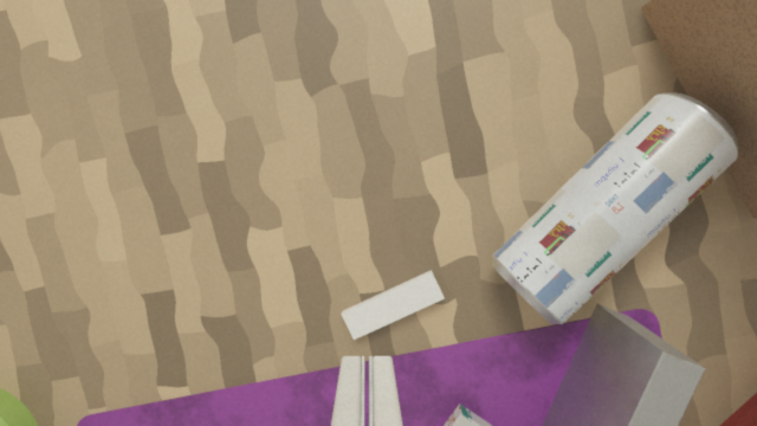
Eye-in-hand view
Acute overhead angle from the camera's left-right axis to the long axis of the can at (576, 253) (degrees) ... 46
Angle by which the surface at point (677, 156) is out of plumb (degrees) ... 82
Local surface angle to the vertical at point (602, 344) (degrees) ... 0
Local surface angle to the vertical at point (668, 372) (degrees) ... 90
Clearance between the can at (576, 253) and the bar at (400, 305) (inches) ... 1.4
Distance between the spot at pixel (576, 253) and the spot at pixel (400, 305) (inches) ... 4.3
